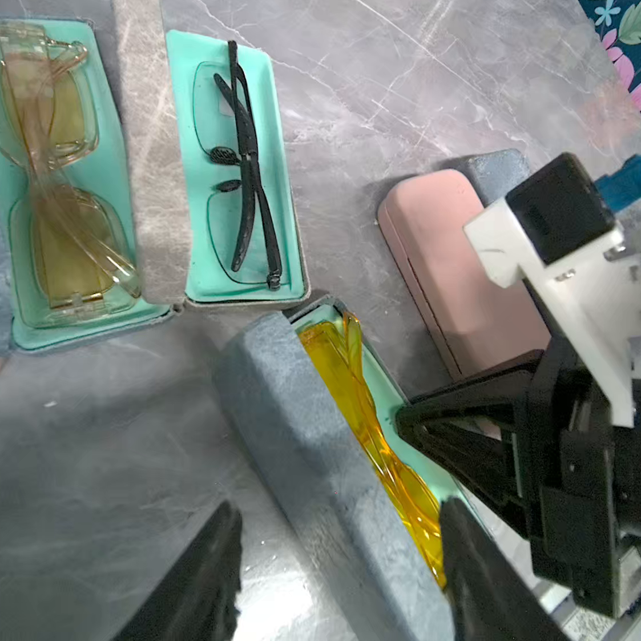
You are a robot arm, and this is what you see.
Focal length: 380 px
<question>The pink case at column 486, row 323: nearer than 30 centimetres to the end effector's fingertips? Return a boolean.</question>
<answer>True</answer>
